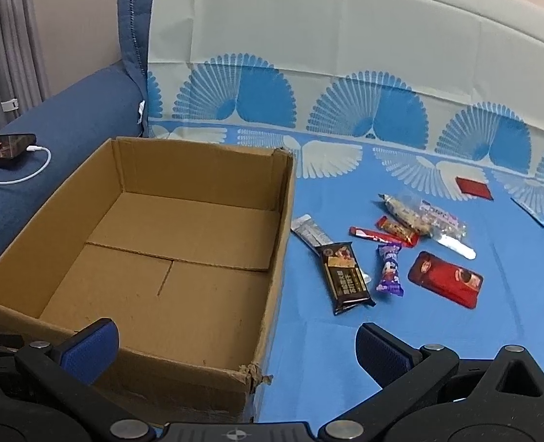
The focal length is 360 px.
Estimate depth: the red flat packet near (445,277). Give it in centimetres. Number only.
49.5
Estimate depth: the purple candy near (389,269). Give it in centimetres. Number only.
47.6
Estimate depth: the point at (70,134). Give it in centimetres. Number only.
52.6
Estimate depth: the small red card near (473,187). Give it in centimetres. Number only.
69.9
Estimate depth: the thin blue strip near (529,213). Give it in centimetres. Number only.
64.1
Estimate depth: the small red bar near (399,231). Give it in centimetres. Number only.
57.0
